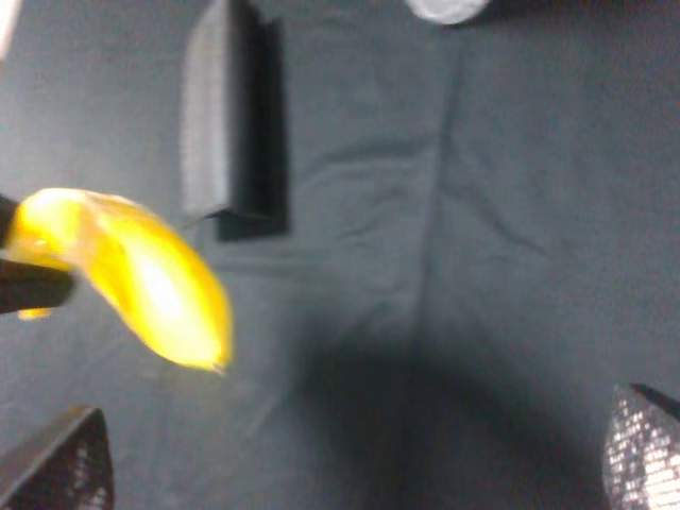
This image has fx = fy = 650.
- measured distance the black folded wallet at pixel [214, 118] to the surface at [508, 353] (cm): 25.7
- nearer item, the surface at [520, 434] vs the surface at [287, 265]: surface at [520, 434]
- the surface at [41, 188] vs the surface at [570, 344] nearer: surface at [570, 344]
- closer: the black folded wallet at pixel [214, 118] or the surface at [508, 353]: surface at [508, 353]
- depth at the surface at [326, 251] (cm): 41.4
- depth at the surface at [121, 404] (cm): 48.7
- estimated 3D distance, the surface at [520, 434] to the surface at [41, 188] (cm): 50.7
